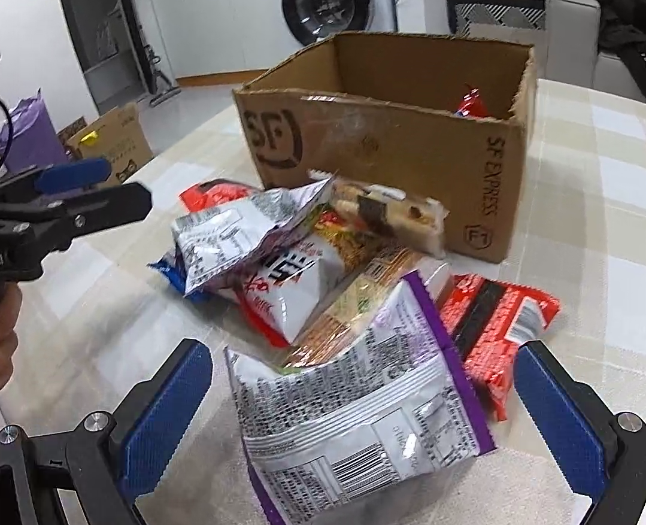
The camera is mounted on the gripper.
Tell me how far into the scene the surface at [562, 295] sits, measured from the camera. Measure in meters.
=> 0.201 meters
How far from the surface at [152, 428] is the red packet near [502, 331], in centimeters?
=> 16.3 centimeters
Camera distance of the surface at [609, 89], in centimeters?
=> 93.0 centimeters
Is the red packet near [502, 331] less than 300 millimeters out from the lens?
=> yep
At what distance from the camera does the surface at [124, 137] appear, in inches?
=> 56.7 inches
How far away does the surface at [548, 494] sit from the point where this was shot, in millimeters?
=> 127 millimeters
